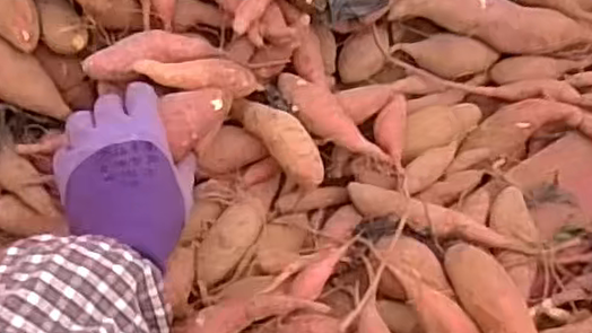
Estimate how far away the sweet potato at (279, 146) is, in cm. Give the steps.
Opposite edges: (243, 99), (320, 185)
Physical size ≈ 9.2 cm
Size in pixels = √((320 - 243)² + (185 - 99)²) = 115 px
Focal length ≈ 740 px
Depth = focal length × physical size / size in pixels = 740 × 9.2 / 115 = 59.2 cm
